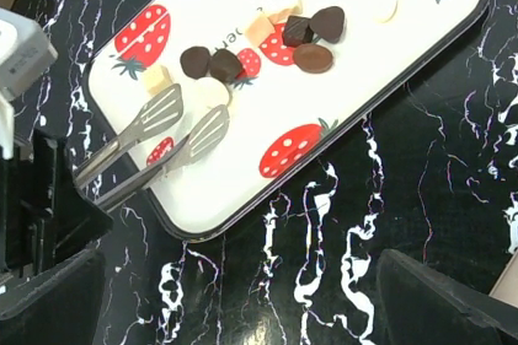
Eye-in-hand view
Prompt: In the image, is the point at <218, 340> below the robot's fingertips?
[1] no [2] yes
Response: 2

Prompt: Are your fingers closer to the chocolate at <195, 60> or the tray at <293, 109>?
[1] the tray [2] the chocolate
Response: 1

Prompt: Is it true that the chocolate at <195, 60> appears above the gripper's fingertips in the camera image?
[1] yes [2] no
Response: 1

